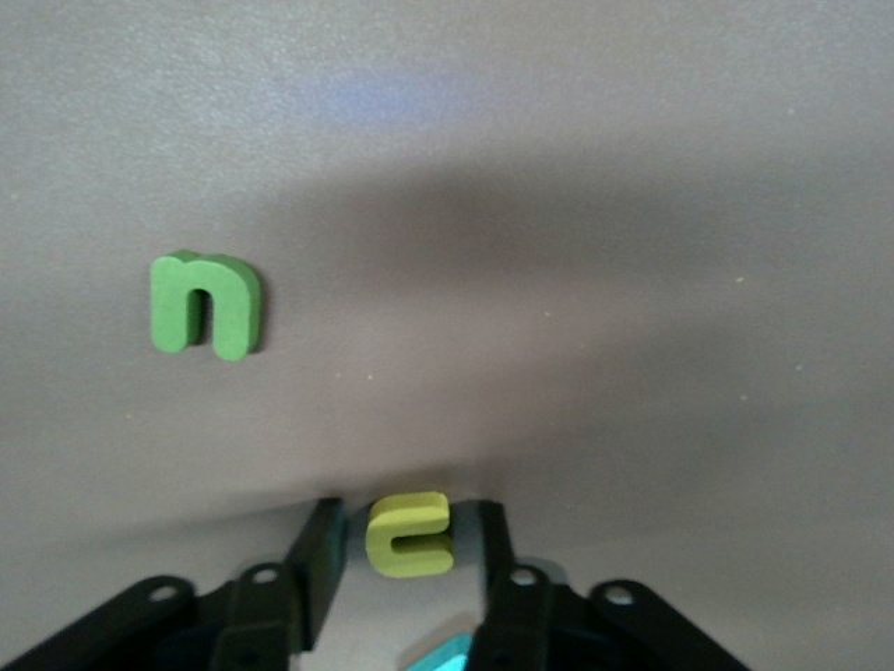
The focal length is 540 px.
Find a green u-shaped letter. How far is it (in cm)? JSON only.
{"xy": [185, 273], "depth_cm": 12.5}
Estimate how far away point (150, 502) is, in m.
0.152
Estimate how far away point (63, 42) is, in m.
0.117
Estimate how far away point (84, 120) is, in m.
0.122
